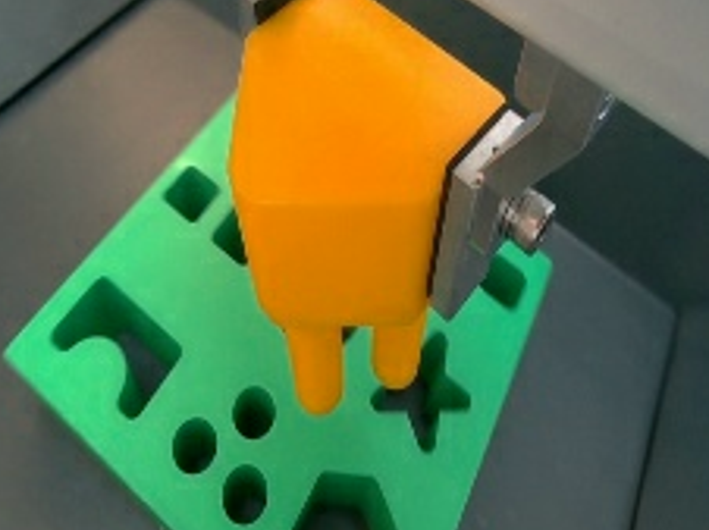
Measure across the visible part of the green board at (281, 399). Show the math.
True size: about 23.5 cm
Edges: (57, 292), (467, 488)
Size in pixels = sqrt((467 - 57)^2 + (488 - 292)^2) = 454 px
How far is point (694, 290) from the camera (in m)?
0.364
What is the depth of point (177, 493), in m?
0.234
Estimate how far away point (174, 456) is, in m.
0.245
